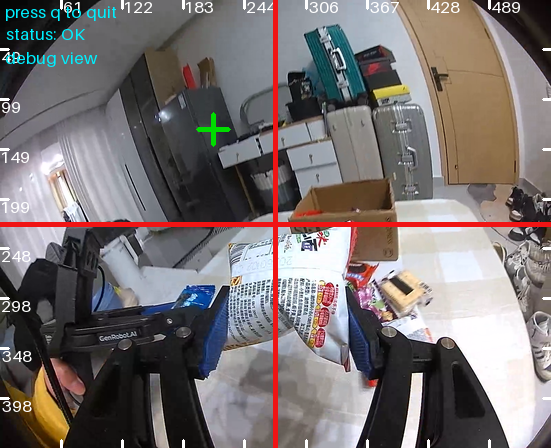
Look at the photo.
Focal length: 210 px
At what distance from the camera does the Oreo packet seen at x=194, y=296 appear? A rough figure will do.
~9 in

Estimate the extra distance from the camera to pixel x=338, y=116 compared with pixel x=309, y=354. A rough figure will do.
~35 in

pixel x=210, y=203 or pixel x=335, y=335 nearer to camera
pixel x=335, y=335

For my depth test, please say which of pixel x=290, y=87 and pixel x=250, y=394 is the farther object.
pixel x=290, y=87

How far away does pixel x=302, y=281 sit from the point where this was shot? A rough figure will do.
~4 in

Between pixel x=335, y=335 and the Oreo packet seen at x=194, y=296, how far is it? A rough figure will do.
~7 in

